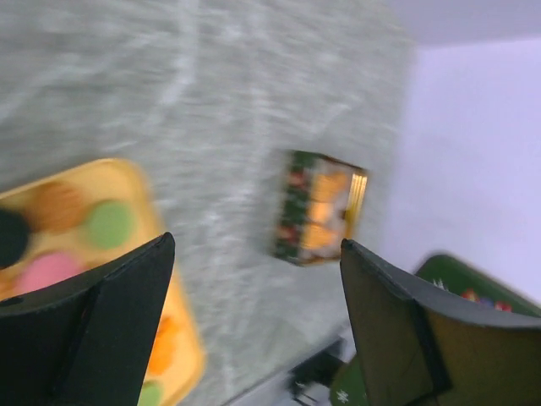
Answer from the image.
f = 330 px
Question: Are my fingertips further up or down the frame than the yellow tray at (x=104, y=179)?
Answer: down

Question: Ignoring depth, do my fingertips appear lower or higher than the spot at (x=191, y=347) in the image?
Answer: higher

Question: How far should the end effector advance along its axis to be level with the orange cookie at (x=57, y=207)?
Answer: ~8.0cm

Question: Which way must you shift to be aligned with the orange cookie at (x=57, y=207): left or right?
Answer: left

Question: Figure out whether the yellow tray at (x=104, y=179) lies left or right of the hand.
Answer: left

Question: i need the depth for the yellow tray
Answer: ~29.3cm

